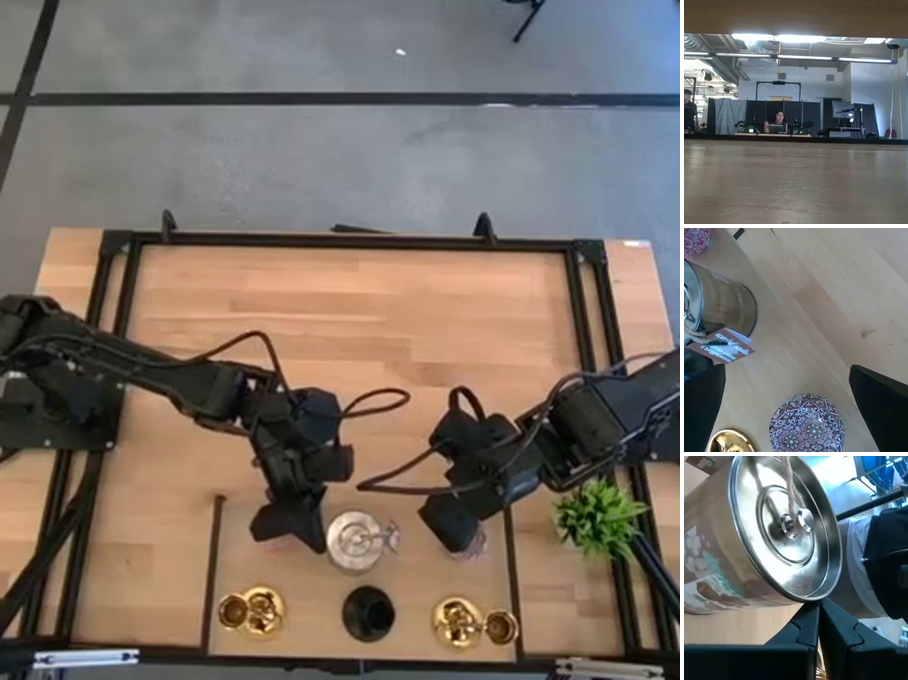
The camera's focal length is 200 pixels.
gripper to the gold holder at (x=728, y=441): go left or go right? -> Left
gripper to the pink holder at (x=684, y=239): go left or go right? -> Left
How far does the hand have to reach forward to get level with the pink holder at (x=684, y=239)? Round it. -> 0.15 m
